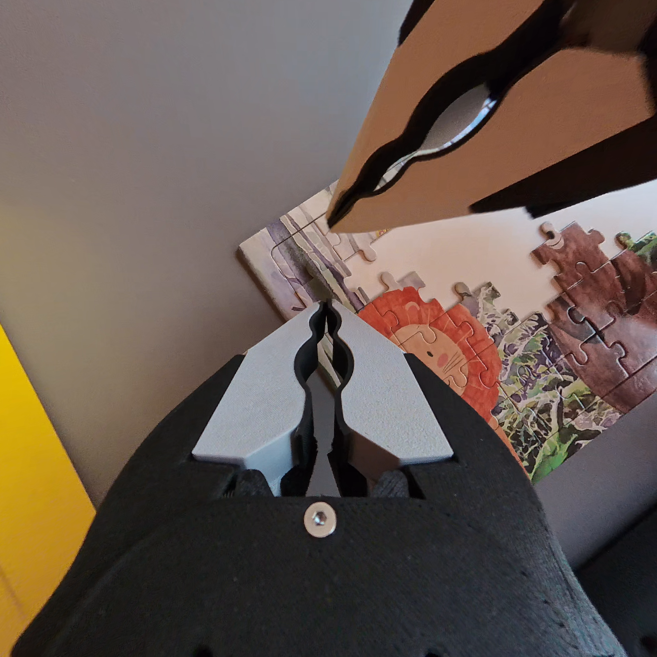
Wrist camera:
distance camera to the spot at (x=654, y=79): 6 cm.
the spot at (x=465, y=591) distance to camera: 4 cm.
d_depth(the spot at (x=185, y=394), the spot at (x=616, y=91)): 10 cm.
the spot at (x=312, y=280) depth: 17 cm.
the spot at (x=172, y=382) camera depth: 16 cm.
